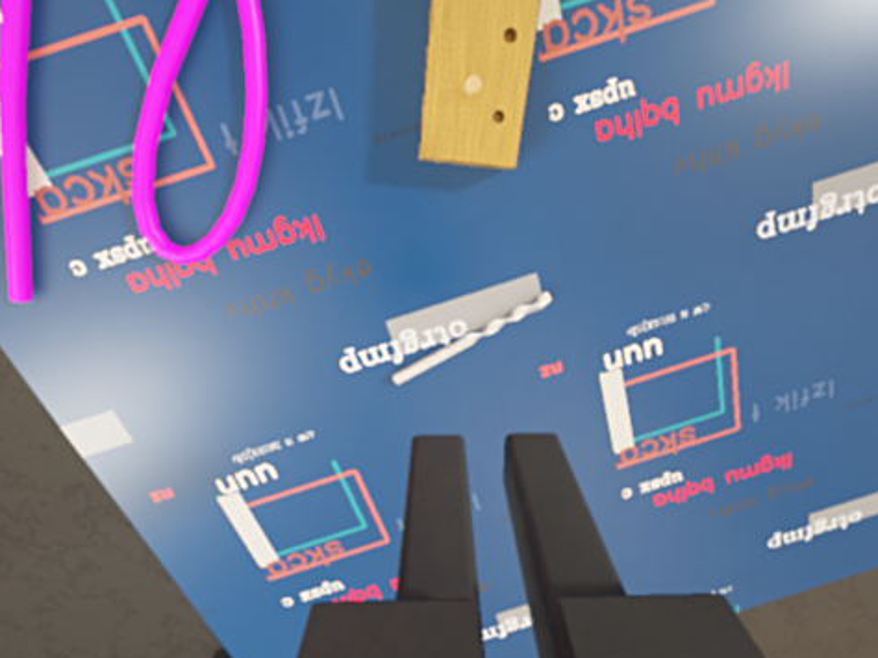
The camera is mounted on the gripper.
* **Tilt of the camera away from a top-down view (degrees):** 21
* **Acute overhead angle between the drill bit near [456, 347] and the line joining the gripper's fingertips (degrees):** 27
